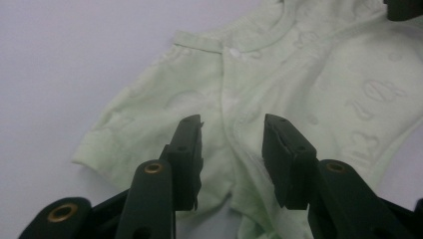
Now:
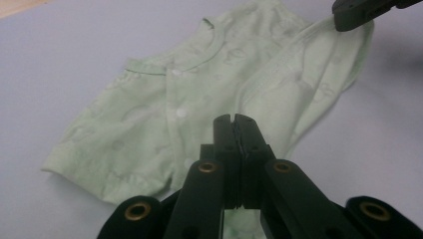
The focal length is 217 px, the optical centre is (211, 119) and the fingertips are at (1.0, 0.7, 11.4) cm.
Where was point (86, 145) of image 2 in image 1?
[126, 136]
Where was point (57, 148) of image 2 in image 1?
[90, 137]
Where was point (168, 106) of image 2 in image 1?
[224, 93]
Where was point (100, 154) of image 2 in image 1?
[141, 150]
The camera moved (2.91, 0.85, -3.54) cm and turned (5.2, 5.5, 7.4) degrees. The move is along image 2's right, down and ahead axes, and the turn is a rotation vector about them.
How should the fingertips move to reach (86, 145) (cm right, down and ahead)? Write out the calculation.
In image 1: (126, 136)
Lens distortion: small
Without the rotation = (126, 136) rotated by (-5.2, -5.5, -7.4) degrees = (104, 170)
Disparity in y = 170 - 145 = 25 px
Pixels from centre = 170 - 119 = 51 px
Depth = (focal length · move down - pixels from centre · move ahead) / disparity = (217 · 0.85 - 51 · (-3.54)) / 25 = (184.45 - (-180.54)) / 25 = 364.99 / 25 = 14.6 cm
Right of the camera = (x - centre x) · depth / focal length = (86 - 211) · 14.6 / 217 = -8.4 cm
Down from the camera = (y - centre y) · depth / focal length = (145 - 119) · 14.6 / 217 = 1.7 cm
Offset = (right, down, depth) - fingertips = (-8.4, 1.7, 14.6) - (1.0, 0.7, 11.4) = (-9.4, 1.0, 3.2) cm
Between the fingers? no
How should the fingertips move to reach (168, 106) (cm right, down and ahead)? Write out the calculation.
In image 1: (224, 93)
Lens distortion: small
Without the rotation = (224, 93) rotated by (-5.2, -5.5, -7.4) degrees = (201, 113)
Disparity in x = 201 - 168 = 33 px
Pixels from centre = 201 - 211 = -10 px
Depth = (focal length · move right - pixels from centre · move ahead) / disparity = (217 · 2.91 - (-10) · (-3.54)) / 33 = (631.47 - 35.4) / 33 = 596.07 / 33 = 18.1 cm
Right of the camera = (x - centre x) · depth / focal length = (168 - 211) · 18.1 / 217 = -3.6 cm
Down from the camera = (y - centre y) · depth / focal length = (106 - 119) · 18.1 / 217 = -1.1 cm
Offset = (right, down, depth) - fingertips = (-3.6, -1.1, 18.1) - (1.0, 0.7, 11.4) = (-4.6, -1.8, 6.7) cm
Between the fingers? no
